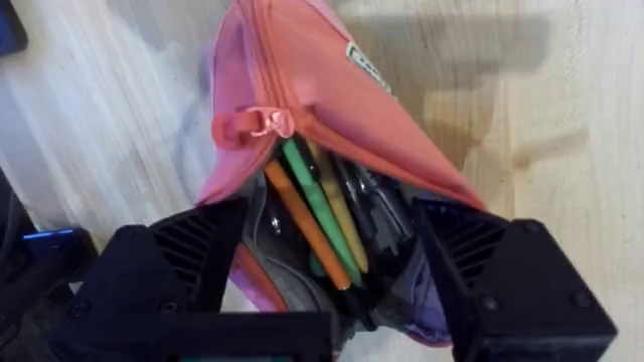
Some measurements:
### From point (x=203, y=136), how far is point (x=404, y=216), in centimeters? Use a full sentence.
The distance from point (x=203, y=136) to point (x=404, y=216) is 14.4 centimeters.

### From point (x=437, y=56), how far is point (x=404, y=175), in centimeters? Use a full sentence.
The distance from point (x=437, y=56) to point (x=404, y=175) is 8.7 centimeters.

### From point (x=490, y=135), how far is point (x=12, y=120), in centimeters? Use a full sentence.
The distance from point (x=490, y=135) to point (x=12, y=120) is 32.9 centimeters.

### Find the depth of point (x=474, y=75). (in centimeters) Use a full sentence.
The estimated depth of point (x=474, y=75) from the camera is 22.3 centimeters.

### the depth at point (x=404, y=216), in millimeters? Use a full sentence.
Measured from the camera, point (x=404, y=216) is 225 millimeters away.

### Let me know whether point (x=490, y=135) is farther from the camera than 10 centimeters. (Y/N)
Y

